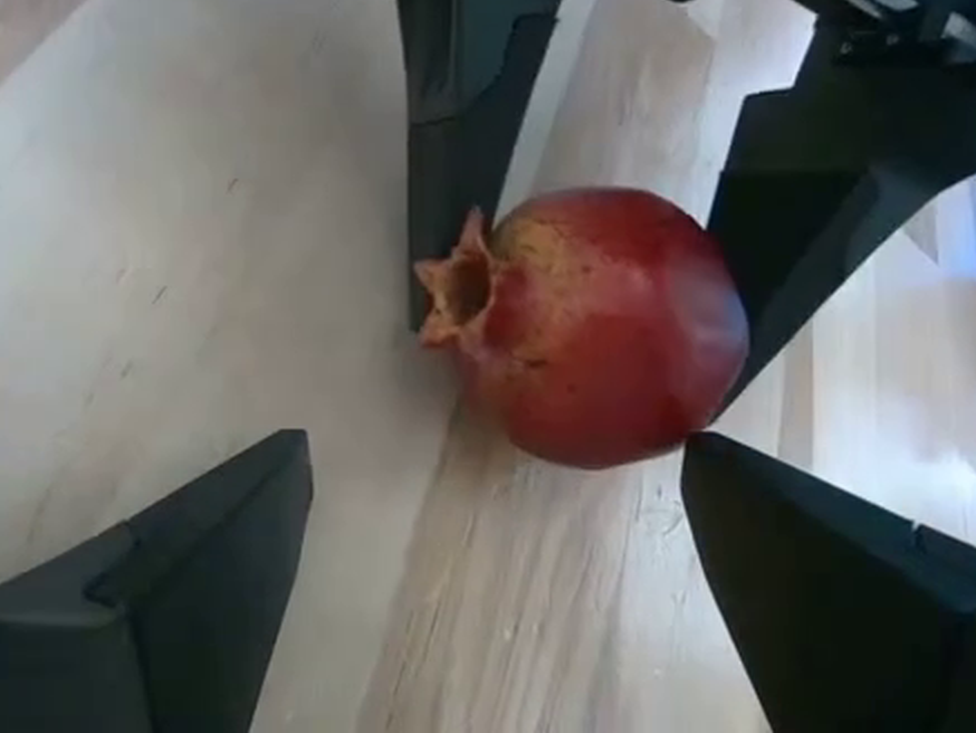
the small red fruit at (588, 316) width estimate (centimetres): 4.5
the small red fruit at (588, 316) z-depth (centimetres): 10.6
